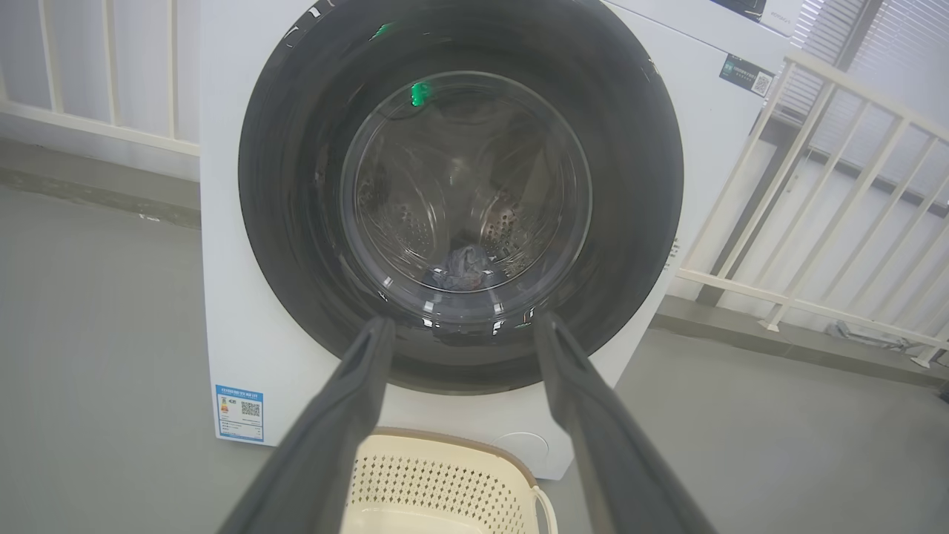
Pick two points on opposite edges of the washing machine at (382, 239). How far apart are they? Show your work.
Real size ≈ 57.7 cm
Endpoints: (203, 239), (691, 239)
Size in the image = 691 − 203 = 488 px
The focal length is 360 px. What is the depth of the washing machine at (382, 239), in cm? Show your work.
Distance = focal length × real size ÷ size in the image = 360 × 57.7 ÷ 488 = 42.6 cm
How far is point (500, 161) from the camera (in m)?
0.41
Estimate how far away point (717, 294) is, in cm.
150.3
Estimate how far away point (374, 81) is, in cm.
34.1
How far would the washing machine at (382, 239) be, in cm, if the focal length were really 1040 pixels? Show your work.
Distance = focal length × real size ÷ size in the image = 1040 × 57.7 ÷ 488 = 123.0 cm
